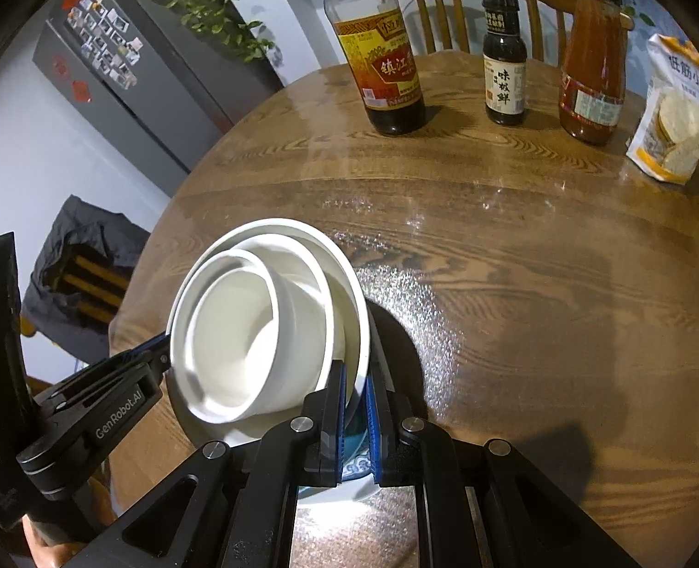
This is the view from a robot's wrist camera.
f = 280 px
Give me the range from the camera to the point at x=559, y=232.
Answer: 0.175 m.
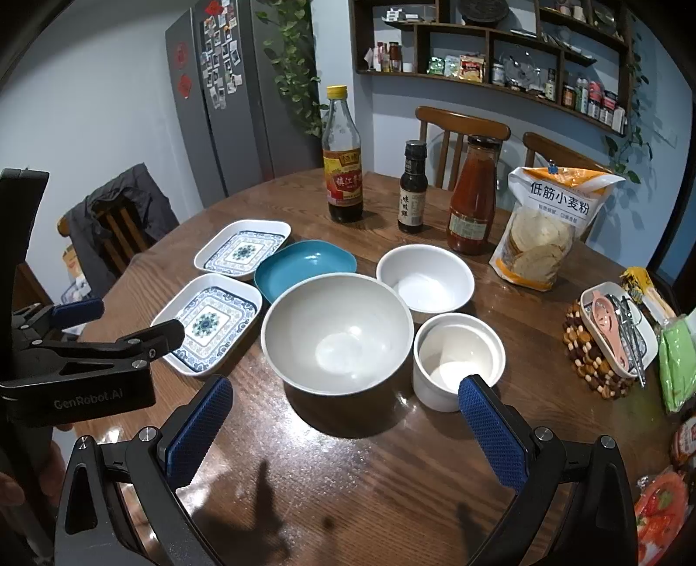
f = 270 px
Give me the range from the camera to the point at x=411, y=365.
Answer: 0.271 m.
